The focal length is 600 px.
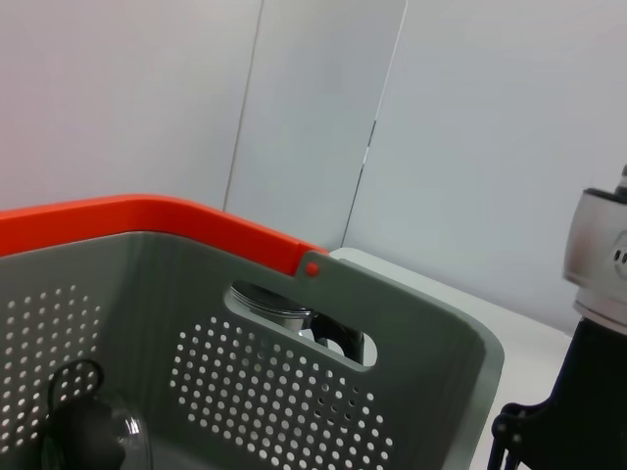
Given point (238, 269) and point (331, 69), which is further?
point (331, 69)

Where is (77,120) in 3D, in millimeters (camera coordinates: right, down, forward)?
(-160, -83, 421)

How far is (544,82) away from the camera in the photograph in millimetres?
824

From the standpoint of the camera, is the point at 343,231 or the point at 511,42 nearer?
the point at 511,42

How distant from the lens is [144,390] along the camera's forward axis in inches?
17.38

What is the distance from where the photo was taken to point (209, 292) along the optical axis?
0.415 metres

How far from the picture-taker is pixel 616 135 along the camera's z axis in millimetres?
802

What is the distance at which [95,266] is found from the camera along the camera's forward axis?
0.382m

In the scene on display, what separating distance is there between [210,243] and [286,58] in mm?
303

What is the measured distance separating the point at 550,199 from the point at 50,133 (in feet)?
2.257

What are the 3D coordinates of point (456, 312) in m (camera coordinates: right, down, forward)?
(0.084, 0.042, 0.339)

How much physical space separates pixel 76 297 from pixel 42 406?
0.075 metres

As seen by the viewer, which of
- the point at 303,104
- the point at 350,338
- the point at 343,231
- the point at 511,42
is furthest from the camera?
the point at 343,231

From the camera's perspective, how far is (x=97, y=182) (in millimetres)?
460

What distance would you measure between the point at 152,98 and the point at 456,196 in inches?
22.13

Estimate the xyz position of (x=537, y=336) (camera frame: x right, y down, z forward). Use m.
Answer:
(0.318, 0.134, 0.831)

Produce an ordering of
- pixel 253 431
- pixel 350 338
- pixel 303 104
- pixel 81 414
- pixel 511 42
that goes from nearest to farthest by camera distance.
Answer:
pixel 81 414
pixel 253 431
pixel 350 338
pixel 303 104
pixel 511 42

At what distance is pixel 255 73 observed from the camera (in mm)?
595

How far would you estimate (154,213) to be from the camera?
402 mm

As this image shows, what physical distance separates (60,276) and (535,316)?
0.739 m

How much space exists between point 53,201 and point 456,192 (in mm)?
635

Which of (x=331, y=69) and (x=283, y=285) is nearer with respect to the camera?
(x=283, y=285)

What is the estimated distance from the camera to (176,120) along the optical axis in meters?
0.514
